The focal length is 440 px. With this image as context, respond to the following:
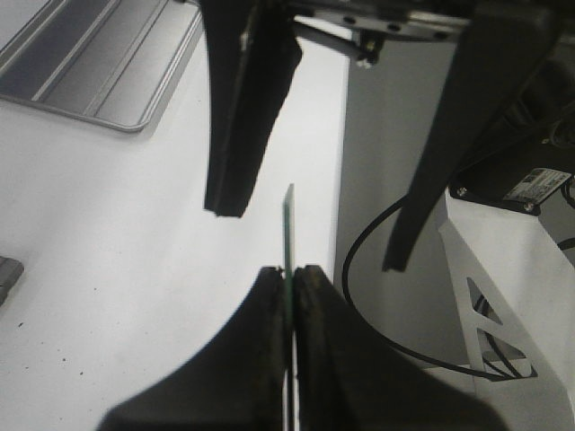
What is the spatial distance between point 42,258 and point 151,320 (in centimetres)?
8.7

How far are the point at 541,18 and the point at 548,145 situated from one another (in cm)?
29.8

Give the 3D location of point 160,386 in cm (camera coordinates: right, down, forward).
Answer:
(-1.8, 2.7, 6.4)

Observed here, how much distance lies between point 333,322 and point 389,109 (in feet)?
5.355

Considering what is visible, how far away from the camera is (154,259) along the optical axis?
1.063ft

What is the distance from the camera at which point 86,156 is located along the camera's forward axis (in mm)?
363

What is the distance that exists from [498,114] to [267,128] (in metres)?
0.070

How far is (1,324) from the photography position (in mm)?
275

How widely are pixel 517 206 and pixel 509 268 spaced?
0.068 metres

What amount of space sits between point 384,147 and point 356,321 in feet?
4.840

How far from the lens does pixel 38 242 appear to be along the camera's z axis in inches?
12.24

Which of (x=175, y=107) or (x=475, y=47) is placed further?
(x=175, y=107)

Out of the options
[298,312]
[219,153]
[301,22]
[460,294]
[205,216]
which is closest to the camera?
[298,312]

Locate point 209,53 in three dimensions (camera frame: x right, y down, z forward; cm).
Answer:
(-2.3, -4.2, 12.9)

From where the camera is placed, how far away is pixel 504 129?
37.0 cm

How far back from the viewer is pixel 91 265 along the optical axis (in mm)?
310

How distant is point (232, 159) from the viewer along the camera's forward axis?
0.132 metres

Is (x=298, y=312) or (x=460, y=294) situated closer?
(x=298, y=312)

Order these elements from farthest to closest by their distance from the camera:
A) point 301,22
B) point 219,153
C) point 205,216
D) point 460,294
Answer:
point 460,294, point 205,216, point 301,22, point 219,153

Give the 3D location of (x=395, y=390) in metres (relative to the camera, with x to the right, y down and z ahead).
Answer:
(0.015, 0.028, 0.063)

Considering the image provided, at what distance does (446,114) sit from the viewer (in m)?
0.115

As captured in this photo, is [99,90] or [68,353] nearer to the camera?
[68,353]

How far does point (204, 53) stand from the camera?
1.569 feet
